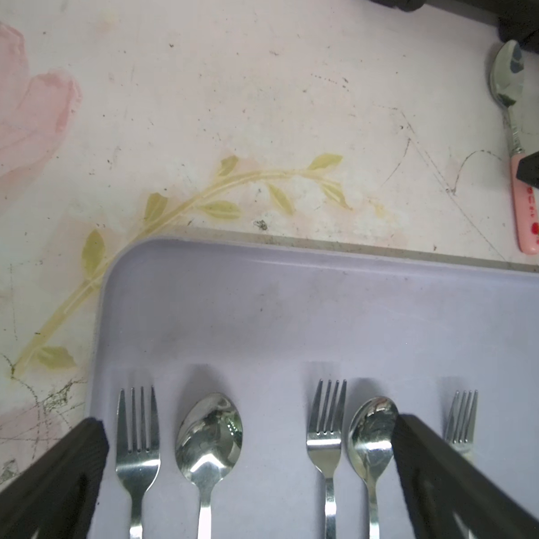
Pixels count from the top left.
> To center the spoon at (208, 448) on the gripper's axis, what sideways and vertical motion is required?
Left: 2.3 centimeters, then down: 7.4 centimeters.
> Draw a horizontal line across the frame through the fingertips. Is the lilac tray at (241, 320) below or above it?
Above.
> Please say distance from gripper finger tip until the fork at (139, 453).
11.1 centimeters.
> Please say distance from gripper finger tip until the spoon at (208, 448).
8.9 centimeters.
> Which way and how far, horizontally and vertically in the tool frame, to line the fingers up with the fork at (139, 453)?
Left: 6.3 centimeters, then down: 7.9 centimeters.
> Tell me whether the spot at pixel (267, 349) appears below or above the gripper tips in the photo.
Above.
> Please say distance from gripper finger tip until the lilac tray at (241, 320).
10.4 centimeters.
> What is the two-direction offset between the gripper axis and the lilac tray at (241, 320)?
Left: 0.6 centimeters, then down: 3.2 centimeters.
